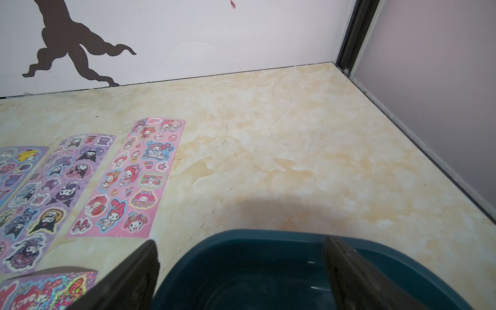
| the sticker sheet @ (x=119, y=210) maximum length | 6.8 inches |
